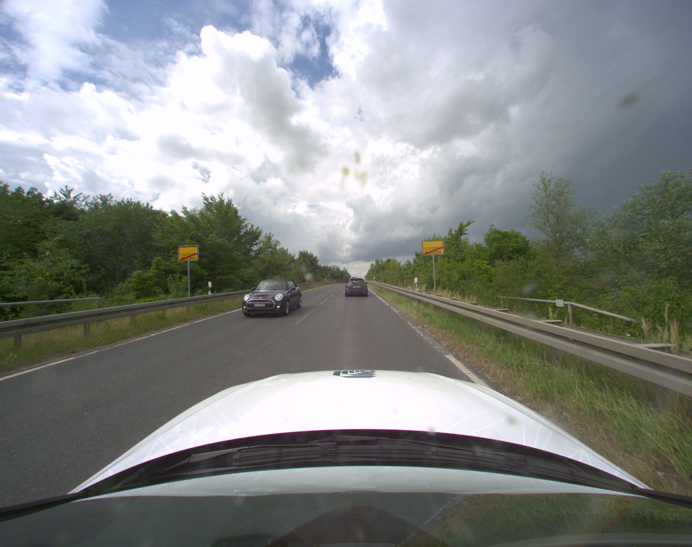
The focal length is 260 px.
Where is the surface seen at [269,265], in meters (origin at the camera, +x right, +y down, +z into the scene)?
(-10.33, -0.76, 32.90)

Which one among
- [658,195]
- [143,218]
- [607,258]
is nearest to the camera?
[658,195]

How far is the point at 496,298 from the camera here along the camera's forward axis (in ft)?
26.1

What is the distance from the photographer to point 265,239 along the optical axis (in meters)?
34.6

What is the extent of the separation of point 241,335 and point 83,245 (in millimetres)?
22681

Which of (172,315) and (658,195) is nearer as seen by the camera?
(172,315)

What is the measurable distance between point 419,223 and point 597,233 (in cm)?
824

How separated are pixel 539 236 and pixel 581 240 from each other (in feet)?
9.87

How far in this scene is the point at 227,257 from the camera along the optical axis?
18.5 m

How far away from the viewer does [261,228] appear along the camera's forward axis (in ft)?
84.9

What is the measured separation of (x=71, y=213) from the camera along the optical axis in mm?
24654

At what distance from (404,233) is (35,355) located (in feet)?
36.9

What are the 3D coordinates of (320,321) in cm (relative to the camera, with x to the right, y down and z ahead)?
(-100, 162, 857)

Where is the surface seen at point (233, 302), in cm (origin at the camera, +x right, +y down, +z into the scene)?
(-652, 169, 1440)

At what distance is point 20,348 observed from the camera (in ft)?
17.0

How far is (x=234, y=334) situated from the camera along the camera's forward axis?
695cm

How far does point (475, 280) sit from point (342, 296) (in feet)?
31.7

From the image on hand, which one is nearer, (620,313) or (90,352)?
(620,313)

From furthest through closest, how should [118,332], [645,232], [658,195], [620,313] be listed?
[658,195] → [645,232] → [118,332] → [620,313]

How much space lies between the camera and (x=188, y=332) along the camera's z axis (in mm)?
7315

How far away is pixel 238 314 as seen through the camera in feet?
34.6

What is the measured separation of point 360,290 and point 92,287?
21.0 meters

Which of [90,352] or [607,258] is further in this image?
[607,258]
